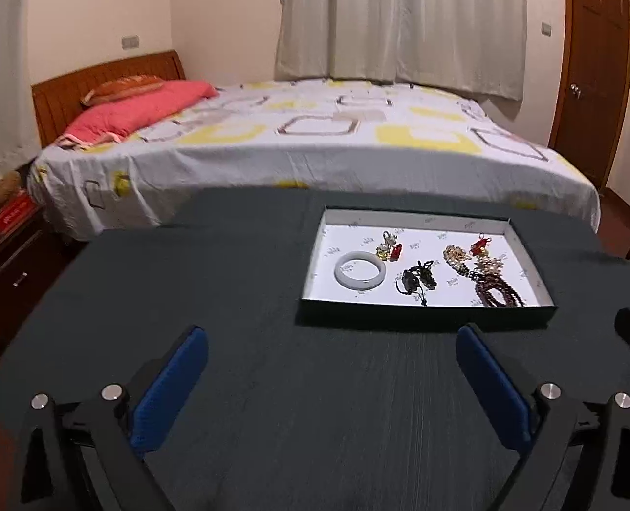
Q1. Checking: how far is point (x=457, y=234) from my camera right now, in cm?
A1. Approximately 47 centimetres.

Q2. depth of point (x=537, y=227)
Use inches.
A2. Approximately 20 inches.

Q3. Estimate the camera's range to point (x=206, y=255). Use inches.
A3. Approximately 18 inches.

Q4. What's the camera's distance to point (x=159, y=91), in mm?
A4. Approximately 1220 millimetres.

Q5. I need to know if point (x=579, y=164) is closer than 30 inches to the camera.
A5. No.

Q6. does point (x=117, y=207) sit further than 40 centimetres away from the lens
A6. Yes.

